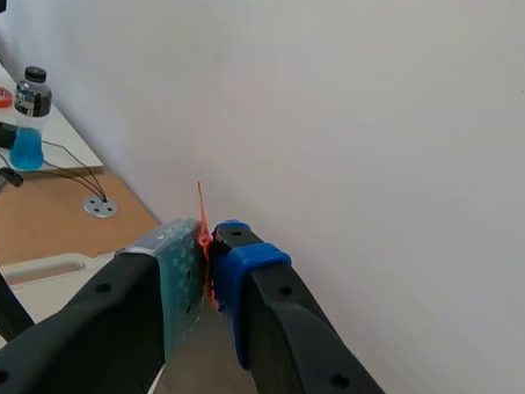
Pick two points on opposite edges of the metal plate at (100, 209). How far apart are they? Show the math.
Actual size: about 7.0 cm
Edge pixels: (84, 206), (116, 206)
Size in pixels = 116 - 84 = 32 px
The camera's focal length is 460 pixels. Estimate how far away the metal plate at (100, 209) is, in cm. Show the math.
Distance = focal length * actual size / size in pixels = 460 * 7.0 / 32 = 100.6 cm
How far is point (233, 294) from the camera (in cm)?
10.5
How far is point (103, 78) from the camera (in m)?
1.105
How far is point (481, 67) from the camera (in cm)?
53.0
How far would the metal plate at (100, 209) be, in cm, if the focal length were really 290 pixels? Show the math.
Distance = focal length * actual size / size in pixels = 290 * 7.0 / 32 = 63.4 cm
